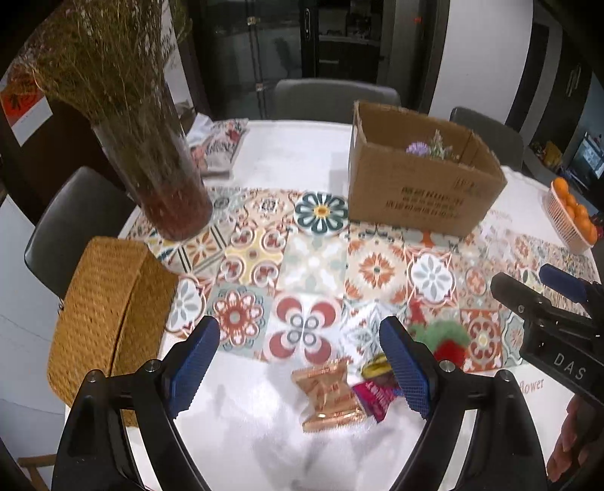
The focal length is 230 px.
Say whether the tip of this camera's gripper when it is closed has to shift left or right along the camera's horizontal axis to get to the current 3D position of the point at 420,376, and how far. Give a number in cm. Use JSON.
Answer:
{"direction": "right", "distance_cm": 4.4}

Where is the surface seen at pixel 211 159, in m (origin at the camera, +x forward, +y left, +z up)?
(0.423, 0.181, 0.199)

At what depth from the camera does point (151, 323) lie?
255 mm

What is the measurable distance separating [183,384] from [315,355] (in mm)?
221

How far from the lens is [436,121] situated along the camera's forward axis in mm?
301

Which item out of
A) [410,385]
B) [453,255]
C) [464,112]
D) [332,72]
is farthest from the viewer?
[332,72]

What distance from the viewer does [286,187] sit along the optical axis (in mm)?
421

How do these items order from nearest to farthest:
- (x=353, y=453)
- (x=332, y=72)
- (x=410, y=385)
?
(x=410, y=385), (x=353, y=453), (x=332, y=72)

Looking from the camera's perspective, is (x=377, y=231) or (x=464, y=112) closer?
(x=377, y=231)

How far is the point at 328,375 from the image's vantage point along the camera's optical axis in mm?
237

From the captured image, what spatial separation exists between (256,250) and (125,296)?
20.2 centimetres

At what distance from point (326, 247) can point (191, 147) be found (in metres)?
0.359

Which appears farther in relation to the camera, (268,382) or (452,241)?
(452,241)

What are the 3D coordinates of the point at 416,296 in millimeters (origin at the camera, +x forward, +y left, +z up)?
(301, -169, -56)

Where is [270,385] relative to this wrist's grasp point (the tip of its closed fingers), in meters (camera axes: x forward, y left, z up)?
(0.120, 0.035, -0.121)

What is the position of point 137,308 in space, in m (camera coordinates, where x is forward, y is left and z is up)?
(0.227, 0.197, -0.062)

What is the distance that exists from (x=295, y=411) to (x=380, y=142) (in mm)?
443

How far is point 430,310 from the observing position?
0.288 m

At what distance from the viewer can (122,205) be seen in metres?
0.554

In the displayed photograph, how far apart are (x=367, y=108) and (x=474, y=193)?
217 millimetres

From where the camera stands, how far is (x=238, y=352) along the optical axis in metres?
0.273

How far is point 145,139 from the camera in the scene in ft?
0.695

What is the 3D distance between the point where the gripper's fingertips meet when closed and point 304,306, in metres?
0.175

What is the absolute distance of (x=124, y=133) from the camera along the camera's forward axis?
0.186 m

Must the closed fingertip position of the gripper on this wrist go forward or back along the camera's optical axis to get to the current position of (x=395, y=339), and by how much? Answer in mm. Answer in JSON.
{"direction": "back", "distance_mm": 37}

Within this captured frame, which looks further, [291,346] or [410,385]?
[291,346]

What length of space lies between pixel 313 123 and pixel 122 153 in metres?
0.496
